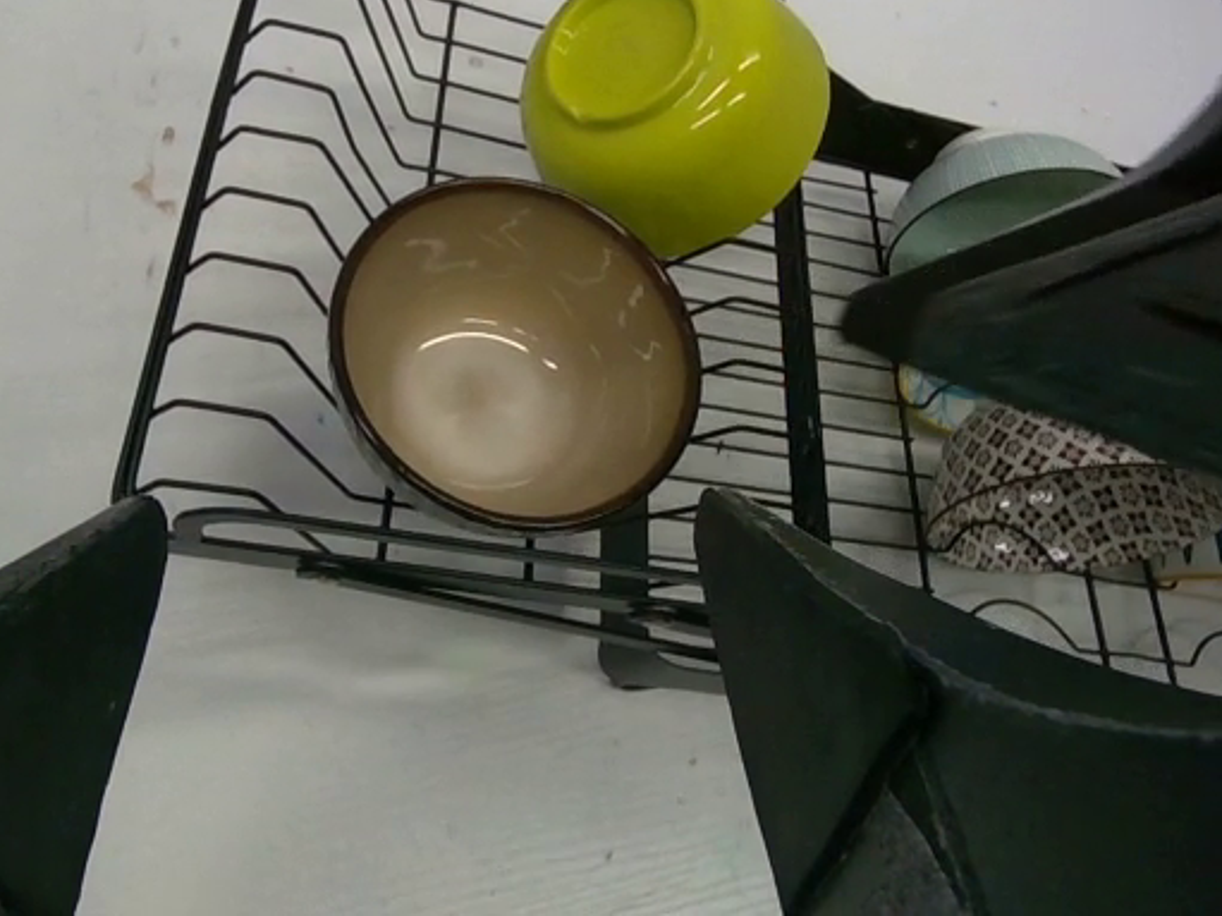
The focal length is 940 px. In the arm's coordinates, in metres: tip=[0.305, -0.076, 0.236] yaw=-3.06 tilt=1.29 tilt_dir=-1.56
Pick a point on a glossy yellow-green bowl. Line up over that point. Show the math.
Glossy yellow-green bowl: at (677, 92)
Spot straight below the gripper: (310, 663)
Gap right in the image ≈ 0.086 m
Gap up in the image ≈ 0.152 m
Image right, in the arm's axes = (cos(yaw), sin(yaw)) = (cos(-3.06), sin(-3.06)) = (-0.997, -0.082)
Image up, in the arm's axes = (-sin(yaw), cos(yaw)) = (0.082, -0.997)
Move = gap right × image right + gap up × image up = 0.086 × (-0.997, -0.082) + 0.152 × (0.082, -0.997) = (-0.073, -0.159) m
Target = tip + move = (0.305, -0.076) + (-0.073, -0.159) = (0.232, -0.235) m
Length of the move = √((-0.073)² + (-0.159)²) = 0.175 m
Lined up before moving (within 0.02 m)? 0.175 ≥ 0.02, so no
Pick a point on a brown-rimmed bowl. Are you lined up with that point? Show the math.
Brown-rimmed bowl: at (512, 355)
Spot straight below the gripper: (310, 663)
Gap right in the image ≈ 0.049 m
Gap up in the image ≈ 0.084 m
Image right, in the arm's axes = (cos(yaw), sin(yaw)) = (cos(-3.06), sin(-3.06)) = (-0.997, -0.082)
Image up, in the arm's axes = (-sin(yaw), cos(yaw)) = (0.082, -0.997)
Move = gap right × image right + gap up × image up = 0.049 × (-0.997, -0.082) + 0.084 × (0.082, -0.997) = (-0.042, -0.088) m
Target = tip + move = (0.305, -0.076) + (-0.042, -0.088) = (0.263, -0.164) m
Length of the move = √((-0.042)² + (-0.088)²) = 0.098 m
Lined up (within 0.02 m)? 0.098 ≥ 0.02, so no
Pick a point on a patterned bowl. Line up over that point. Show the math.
Patterned bowl: at (1067, 498)
Spot straight below the gripper: (310, 663)
Gap right in the image ≈ 0.301 m
Gap up in the image ≈ 0.066 m
Image right, in the arm's axes = (cos(yaw), sin(yaw)) = (cos(-3.06), sin(-3.06)) = (-0.997, -0.082)
Image up, in the arm's axes = (-sin(yaw), cos(yaw)) = (0.082, -0.997)
Move = gap right × image right + gap up × image up = 0.301 × (-0.997, -0.082) + 0.066 × (0.082, -0.997) = (-0.295, -0.090) m
Target = tip + move = (0.305, -0.076) + (-0.295, -0.090) = (0.010, -0.166) m
Length of the move = √((-0.295)² + (-0.090)²) = 0.308 m
Lined up before moving (within 0.02 m)? 0.308 ≥ 0.02, so no
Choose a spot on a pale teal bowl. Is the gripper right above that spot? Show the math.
Pale teal bowl: at (996, 180)
Spot straight below the gripper: (310, 663)
Gap right in the image ≈ 0.279 m
Gap up in the image ≈ 0.202 m
Image right, in the arm's axes = (cos(yaw), sin(yaw)) = (cos(-3.06), sin(-3.06)) = (-0.997, -0.082)
Image up, in the arm's axes = (-sin(yaw), cos(yaw)) = (0.082, -0.997)
Move = gap right × image right + gap up × image up = 0.279 × (-0.997, -0.082) + 0.202 × (0.082, -0.997) = (-0.262, -0.224) m
Target = tip + move = (0.305, -0.076) + (-0.262, -0.224) = (0.043, -0.300) m
Length of the move = √((-0.262)² + (-0.224)²) = 0.345 m
Lined up (within 0.02 m)? 0.345 ≥ 0.02, so no
